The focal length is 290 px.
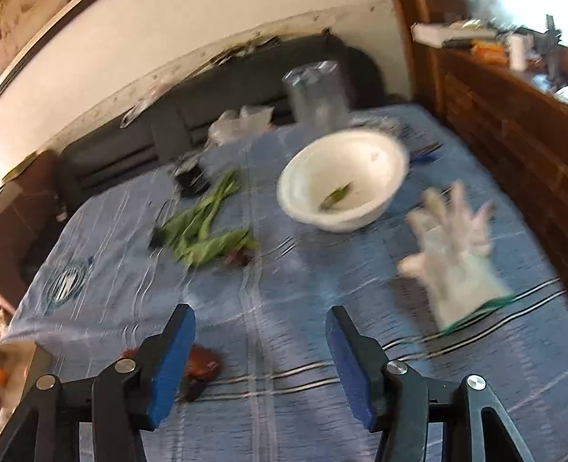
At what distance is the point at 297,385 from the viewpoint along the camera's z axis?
0.210m

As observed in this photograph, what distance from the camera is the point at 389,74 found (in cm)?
122.7

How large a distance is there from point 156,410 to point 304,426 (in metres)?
0.168

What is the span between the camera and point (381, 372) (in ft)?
0.243

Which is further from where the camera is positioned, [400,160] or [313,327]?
[400,160]

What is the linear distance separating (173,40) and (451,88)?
4.223ft

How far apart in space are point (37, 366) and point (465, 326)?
515 mm

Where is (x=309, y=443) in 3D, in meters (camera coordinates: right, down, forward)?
(0.023, 0.159, 0.172)

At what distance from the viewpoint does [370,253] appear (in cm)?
28.7

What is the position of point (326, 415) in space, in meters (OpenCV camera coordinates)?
(0.036, 0.141, 0.185)

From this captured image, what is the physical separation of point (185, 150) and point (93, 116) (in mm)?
785

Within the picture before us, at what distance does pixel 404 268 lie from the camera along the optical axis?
0.814ft

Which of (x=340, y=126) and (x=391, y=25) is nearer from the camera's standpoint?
(x=340, y=126)

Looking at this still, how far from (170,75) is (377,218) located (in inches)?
56.18

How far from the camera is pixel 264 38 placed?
3.781ft

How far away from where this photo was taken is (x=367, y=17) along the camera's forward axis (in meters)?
1.069

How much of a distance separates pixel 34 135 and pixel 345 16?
7.030 feet

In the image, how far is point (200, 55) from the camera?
1212 mm

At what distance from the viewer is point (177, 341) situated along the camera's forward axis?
88 mm

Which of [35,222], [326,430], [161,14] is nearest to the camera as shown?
[326,430]

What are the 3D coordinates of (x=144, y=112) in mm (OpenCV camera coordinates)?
(-670, -586, 1192)

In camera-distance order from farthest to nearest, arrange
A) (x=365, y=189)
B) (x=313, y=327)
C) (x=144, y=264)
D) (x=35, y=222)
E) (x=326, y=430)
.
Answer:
(x=35, y=222) > (x=144, y=264) > (x=365, y=189) > (x=313, y=327) > (x=326, y=430)

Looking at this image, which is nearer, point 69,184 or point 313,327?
point 313,327
